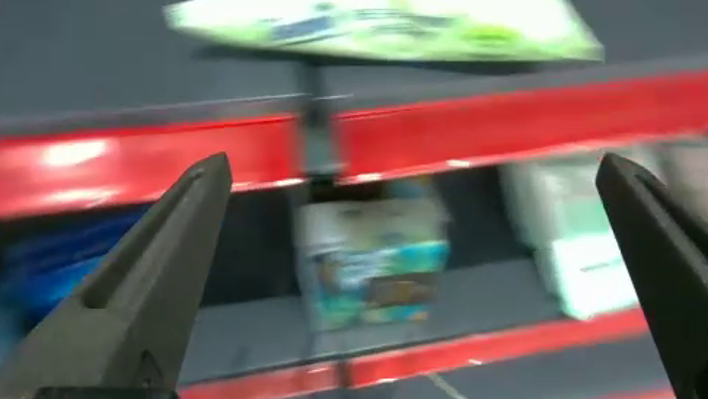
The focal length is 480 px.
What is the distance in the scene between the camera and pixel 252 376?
59.2 cm

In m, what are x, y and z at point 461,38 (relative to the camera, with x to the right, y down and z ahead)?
(0.055, -0.083, 0.241)

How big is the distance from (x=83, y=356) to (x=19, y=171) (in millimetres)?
212

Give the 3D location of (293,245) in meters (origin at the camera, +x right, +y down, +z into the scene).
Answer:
(-0.085, 0.064, 0.678)

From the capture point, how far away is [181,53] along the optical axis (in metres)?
0.268

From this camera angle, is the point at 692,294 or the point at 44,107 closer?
the point at 692,294

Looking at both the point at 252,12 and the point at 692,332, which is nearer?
the point at 692,332

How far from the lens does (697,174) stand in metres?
0.695

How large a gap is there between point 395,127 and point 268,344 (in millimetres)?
437

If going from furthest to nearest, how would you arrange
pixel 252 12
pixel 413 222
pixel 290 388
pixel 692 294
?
1. pixel 290 388
2. pixel 413 222
3. pixel 252 12
4. pixel 692 294

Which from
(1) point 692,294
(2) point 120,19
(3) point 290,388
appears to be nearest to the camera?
(1) point 692,294

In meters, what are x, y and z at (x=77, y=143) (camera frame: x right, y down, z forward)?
(-0.135, -0.028, 0.237)

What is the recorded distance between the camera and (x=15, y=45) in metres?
0.270

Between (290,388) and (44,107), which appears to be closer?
(44,107)

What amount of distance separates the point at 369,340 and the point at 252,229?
0.744 ft

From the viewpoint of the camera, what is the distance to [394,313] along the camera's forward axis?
1.958 ft

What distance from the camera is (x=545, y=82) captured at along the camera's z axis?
25.7 centimetres

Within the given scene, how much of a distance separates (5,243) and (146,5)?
15.71 inches

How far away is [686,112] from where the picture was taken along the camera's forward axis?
277 mm

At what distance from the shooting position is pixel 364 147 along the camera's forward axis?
0.259 metres

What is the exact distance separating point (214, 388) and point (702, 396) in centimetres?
59.1

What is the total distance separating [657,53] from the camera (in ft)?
0.890

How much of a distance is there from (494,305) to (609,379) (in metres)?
0.502
